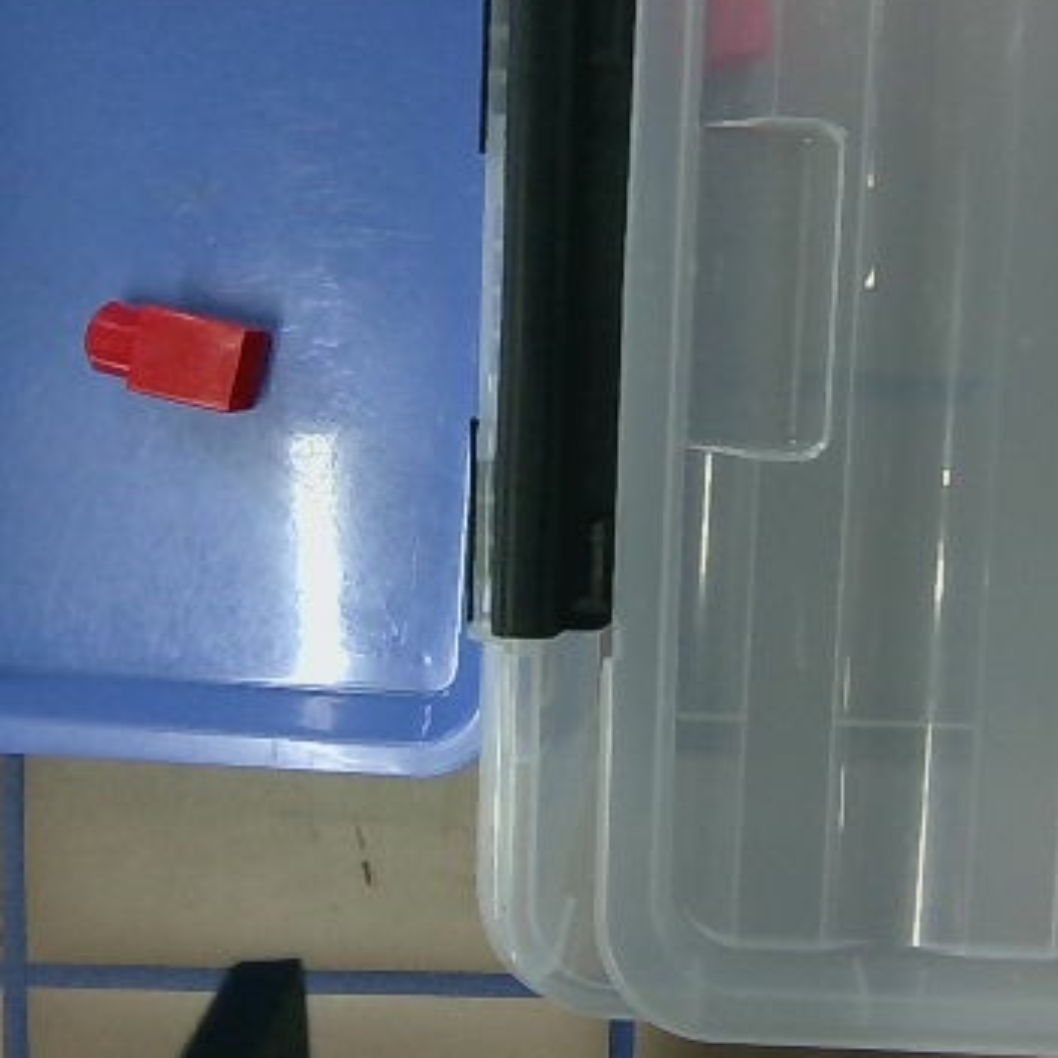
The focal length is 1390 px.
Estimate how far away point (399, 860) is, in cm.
53.9
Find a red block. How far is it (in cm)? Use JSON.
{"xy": [179, 351], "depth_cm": 49.4}
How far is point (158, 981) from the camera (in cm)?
54.3
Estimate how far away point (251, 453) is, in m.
0.525
